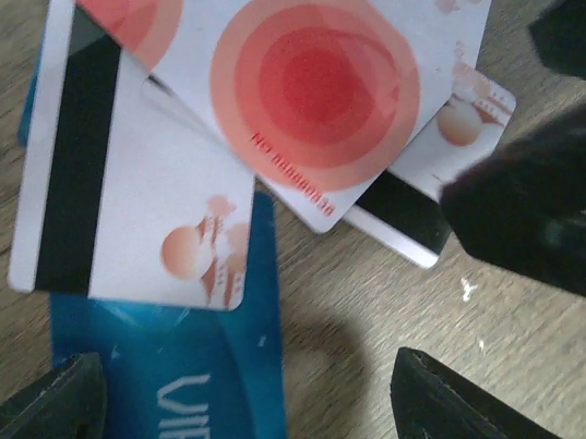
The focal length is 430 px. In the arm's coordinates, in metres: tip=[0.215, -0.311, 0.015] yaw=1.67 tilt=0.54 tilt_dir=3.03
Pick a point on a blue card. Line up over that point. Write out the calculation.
Blue card: pixel (196, 410)
Where the gripper would land: (245, 370)
Error right in the picture ≈ -0.012 m
Error up in the picture ≈ -0.009 m
Picture right, in the arm's axes = (cos(yaw), sin(yaw)) = (cos(1.67), sin(1.67)) = (-0.099, 0.995)
Picture up, in the arm's axes = (-sin(yaw), cos(yaw)) = (-0.995, -0.099)
Move = error right × picture right + error up × picture up = -0.012 × (-0.099, 0.995) + (-0.009) × (-0.995, -0.099) = (0.010, -0.011) m
Target = tip + move = (0.215, -0.311) + (0.010, -0.011) = (0.225, -0.322) m
Distance to move = √(0.010² + (-0.011)²) = 0.015 m
Lined up already (within 0.02 m)? 0.015 < 0.02, so yes
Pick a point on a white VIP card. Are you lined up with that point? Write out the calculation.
White VIP card: pixel (134, 212)
Where the gripper would land: (245, 370)
Error right in the picture ≈ -0.026 m
Error up in the picture ≈ 0.038 m
Picture right, in the arm's axes = (cos(yaw), sin(yaw)) = (cos(1.67), sin(1.67)) = (-0.099, 0.995)
Picture up, in the arm's axes = (-sin(yaw), cos(yaw)) = (-0.995, -0.099)
Move = error right × picture right + error up × picture up = -0.026 × (-0.099, 0.995) + 0.038 × (-0.995, -0.099) = (-0.035, -0.030) m
Target = tip + move = (0.215, -0.311) + (-0.035, -0.030) = (0.180, -0.341) m
Distance to move = √((-0.035)² + (-0.030)²) = 0.046 m
Lined up (within 0.02 m)? 0.046 ≥ 0.02, so no
